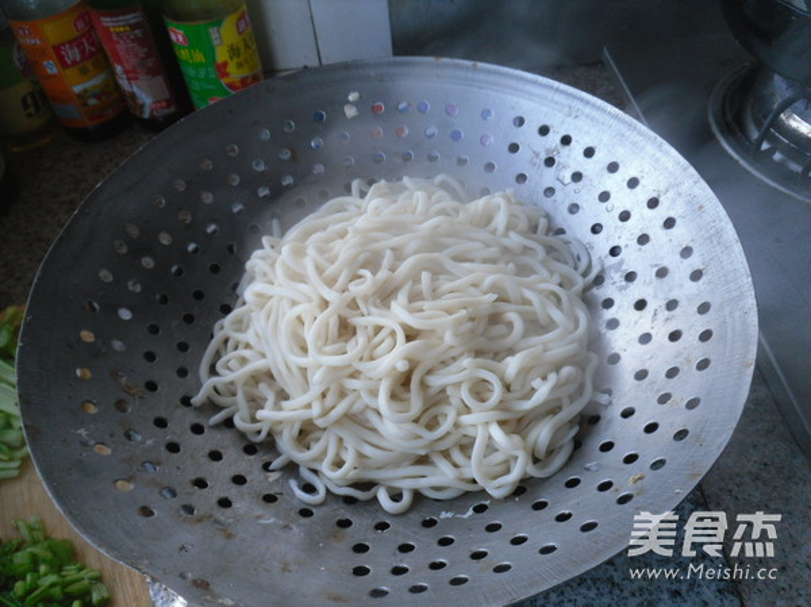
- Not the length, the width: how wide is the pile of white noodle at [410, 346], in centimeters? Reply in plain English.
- Side to side, the width of the pile of white noodle at [410, 346] is about 19 centimeters.
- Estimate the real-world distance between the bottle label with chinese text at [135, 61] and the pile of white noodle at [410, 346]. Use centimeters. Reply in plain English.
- distance from the bottle label with chinese text at [135, 61] to the pile of white noodle at [410, 346] is roughly 26 centimeters
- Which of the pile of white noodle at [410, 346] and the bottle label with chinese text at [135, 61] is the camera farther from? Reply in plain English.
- Between the pile of white noodle at [410, 346] and the bottle label with chinese text at [135, 61], the one lying at greater depth is the bottle label with chinese text.
